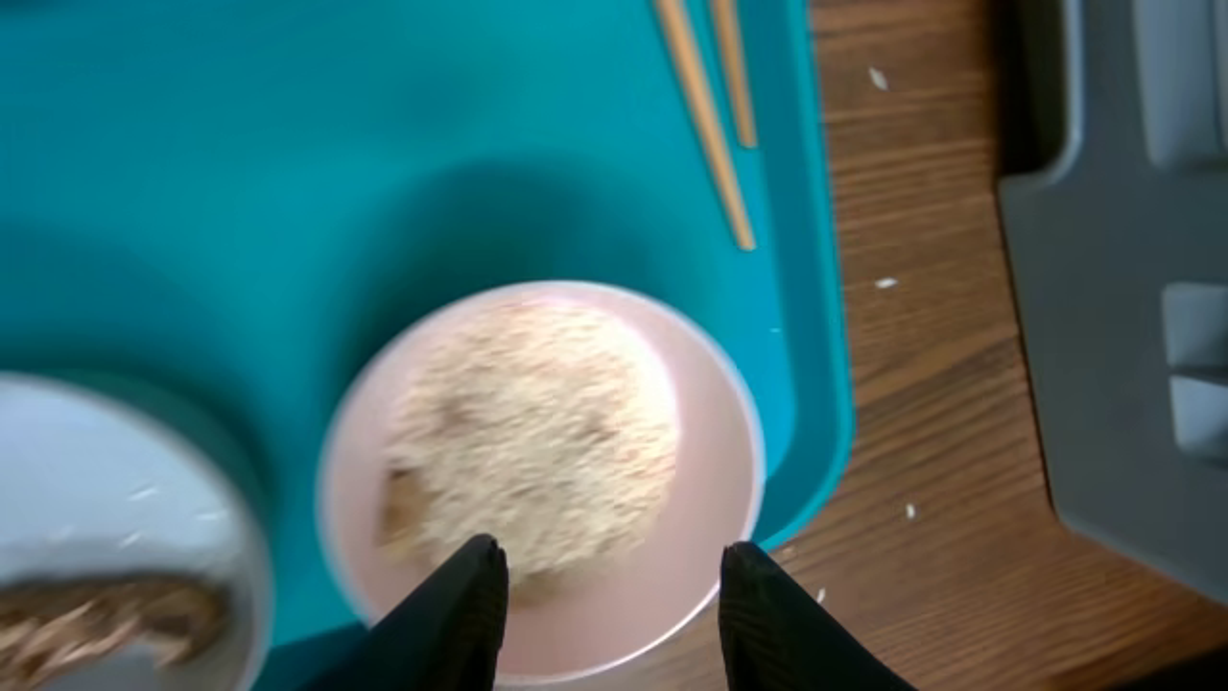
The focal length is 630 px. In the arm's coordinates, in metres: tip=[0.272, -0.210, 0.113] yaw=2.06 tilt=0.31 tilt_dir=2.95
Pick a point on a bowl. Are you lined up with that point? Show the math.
Bowl: at (582, 632)
Going straight down, the gripper lands at: (547, 381)
Offset right in the image ≈ 0.008 m
Offset up in the image ≈ -0.076 m
Image right, in the arm's axes = (cos(yaw), sin(yaw)) = (cos(2.06), sin(2.06)) = (-0.470, 0.883)
Image up, in the arm's axes = (-sin(yaw), cos(yaw)) = (-0.883, -0.470)
Move = offset right * image right + offset up * image up = 0.008 * (-0.470, 0.883) + (-0.076) * (-0.883, -0.470) = (0.063, 0.043) m
New position = tip + move = (0.272, -0.210) + (0.063, 0.043) = (0.335, -0.167) m
Distance to move = sqrt(0.063^2 + 0.043^2) = 0.076 m
Lined up (within 0.02 m)? 0.076 >= 0.02, so no
